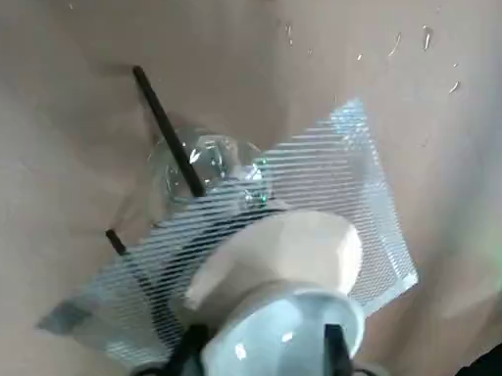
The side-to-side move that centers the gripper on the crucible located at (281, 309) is 0.7 cm to the right.
